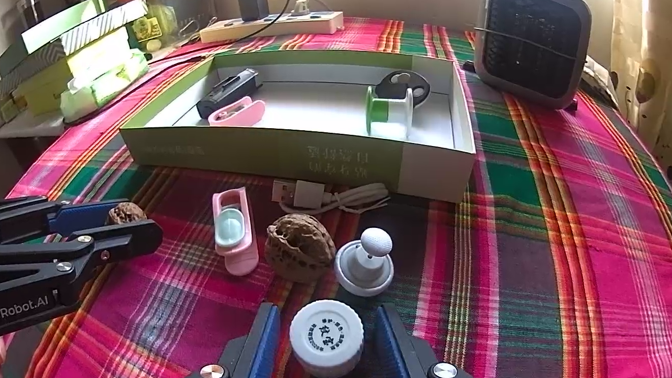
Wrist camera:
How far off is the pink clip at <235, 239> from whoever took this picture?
5 in.

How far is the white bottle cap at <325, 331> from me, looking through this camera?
4 in.

